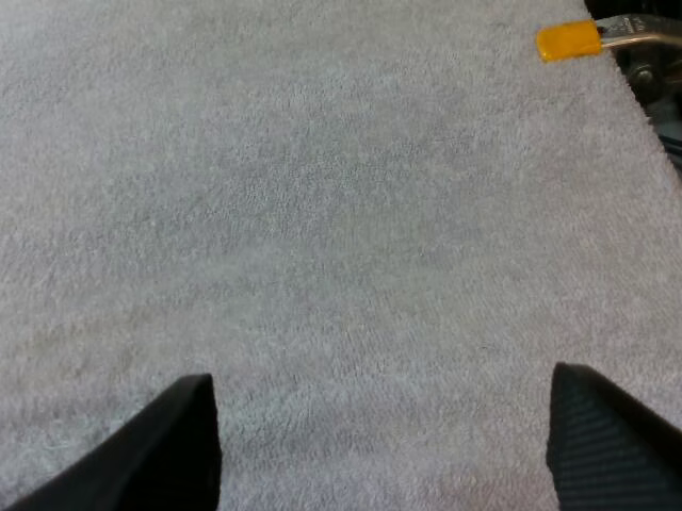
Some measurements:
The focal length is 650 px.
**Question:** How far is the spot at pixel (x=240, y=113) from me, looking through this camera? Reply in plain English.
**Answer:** The estimated depth of the spot at pixel (x=240, y=113) from the camera is 37.1 centimeters.

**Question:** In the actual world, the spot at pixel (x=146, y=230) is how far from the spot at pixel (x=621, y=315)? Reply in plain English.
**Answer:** The spot at pixel (x=146, y=230) and the spot at pixel (x=621, y=315) are 23.1 centimeters apart.

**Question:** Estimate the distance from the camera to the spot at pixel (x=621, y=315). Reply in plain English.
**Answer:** The camera's distance to the spot at pixel (x=621, y=315) comes out to 26.3 centimeters.

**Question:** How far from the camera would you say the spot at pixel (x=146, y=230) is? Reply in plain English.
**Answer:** The estimated depth of the spot at pixel (x=146, y=230) from the camera is 33.8 centimeters.

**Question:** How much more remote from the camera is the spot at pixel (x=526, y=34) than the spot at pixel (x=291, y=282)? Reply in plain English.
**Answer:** The extra depth of the spot at pixel (x=526, y=34) over the spot at pixel (x=291, y=282) is 5.5 centimeters.

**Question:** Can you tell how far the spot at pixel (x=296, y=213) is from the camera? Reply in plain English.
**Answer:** The spot at pixel (x=296, y=213) sits 32.5 centimeters from the camera.

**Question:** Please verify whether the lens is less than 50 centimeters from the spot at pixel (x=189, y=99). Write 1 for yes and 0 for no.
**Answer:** 1

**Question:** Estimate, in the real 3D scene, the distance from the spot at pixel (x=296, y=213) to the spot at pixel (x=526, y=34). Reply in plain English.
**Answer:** The straight-line distance between the spot at pixel (x=296, y=213) and the spot at pixel (x=526, y=34) is 16.3 centimeters.

